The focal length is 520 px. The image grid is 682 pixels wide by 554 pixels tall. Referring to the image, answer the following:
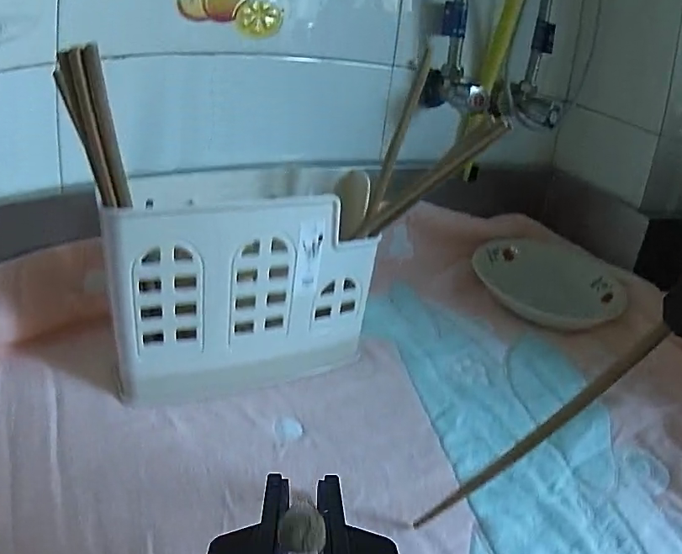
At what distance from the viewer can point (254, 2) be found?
0.414m

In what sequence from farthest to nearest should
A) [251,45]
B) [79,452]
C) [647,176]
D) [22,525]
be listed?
[647,176] → [251,45] → [79,452] → [22,525]

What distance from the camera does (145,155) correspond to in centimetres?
42.5

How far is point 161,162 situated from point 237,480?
0.940ft

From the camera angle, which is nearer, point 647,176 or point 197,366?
point 197,366

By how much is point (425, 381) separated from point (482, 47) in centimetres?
41.2

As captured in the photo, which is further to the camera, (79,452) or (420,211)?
(420,211)

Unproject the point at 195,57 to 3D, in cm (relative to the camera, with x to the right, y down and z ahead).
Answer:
(-12.1, -19.4, 41.0)

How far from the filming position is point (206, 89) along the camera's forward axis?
43.0cm

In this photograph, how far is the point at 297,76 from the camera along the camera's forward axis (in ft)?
1.547

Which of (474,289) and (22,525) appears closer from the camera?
(22,525)

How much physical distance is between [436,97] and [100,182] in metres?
0.402

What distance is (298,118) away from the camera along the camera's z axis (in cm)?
49.3

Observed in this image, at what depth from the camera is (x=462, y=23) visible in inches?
19.46

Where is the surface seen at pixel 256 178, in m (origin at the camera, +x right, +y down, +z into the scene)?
(-0.060, -0.072, 0.369)

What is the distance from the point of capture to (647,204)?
2.060 ft

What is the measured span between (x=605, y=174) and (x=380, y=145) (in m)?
0.346

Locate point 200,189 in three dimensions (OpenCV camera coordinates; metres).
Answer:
(-0.096, -0.063, 0.350)

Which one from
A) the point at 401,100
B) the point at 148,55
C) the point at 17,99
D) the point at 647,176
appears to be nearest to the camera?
the point at 17,99

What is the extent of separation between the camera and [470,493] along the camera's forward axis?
299mm

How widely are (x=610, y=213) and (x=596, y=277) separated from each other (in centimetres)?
12.0

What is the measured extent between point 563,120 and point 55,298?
0.700 m

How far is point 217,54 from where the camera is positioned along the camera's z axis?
420 millimetres
